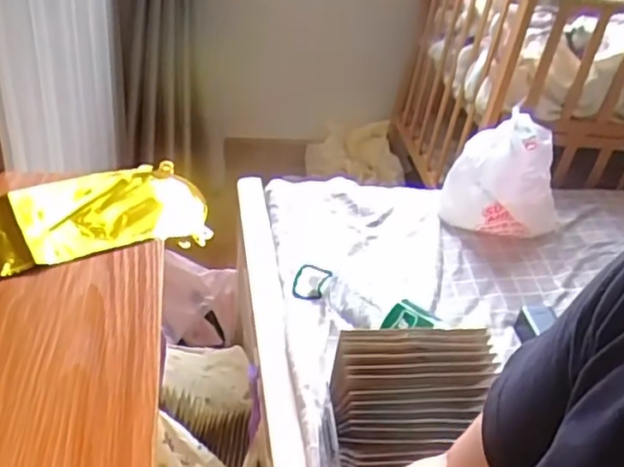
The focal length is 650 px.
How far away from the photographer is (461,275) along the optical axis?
45.98 inches

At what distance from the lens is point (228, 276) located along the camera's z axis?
1.513 metres

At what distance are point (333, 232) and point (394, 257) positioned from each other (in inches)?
5.24

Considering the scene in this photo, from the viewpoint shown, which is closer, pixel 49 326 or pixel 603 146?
pixel 49 326

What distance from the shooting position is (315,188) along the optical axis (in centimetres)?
135.5

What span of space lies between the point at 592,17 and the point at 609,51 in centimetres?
9.6

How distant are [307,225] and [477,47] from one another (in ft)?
1.983

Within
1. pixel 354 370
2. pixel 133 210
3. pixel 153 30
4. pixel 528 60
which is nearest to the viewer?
pixel 133 210

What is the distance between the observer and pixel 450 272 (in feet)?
3.833

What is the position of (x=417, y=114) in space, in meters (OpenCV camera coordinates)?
(0.295, -0.336, 1.849)

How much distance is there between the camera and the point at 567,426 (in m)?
0.273

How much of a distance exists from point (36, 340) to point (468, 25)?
4.205ft

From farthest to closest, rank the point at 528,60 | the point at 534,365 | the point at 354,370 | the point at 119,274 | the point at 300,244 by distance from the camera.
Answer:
the point at 528,60 → the point at 300,244 → the point at 354,370 → the point at 119,274 → the point at 534,365

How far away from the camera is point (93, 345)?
1.638ft

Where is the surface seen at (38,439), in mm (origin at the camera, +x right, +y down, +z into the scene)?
(-181, 136, 428)

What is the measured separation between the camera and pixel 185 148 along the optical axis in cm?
225.5

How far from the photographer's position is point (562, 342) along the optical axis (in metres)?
0.316

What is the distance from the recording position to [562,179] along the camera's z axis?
1.495m

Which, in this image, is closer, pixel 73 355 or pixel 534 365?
pixel 534 365

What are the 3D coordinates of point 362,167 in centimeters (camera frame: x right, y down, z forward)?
(16.7, -22.0, 218.8)

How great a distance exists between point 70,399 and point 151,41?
160.4 centimetres

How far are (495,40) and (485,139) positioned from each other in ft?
1.084

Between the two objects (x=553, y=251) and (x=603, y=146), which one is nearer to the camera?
(x=553, y=251)
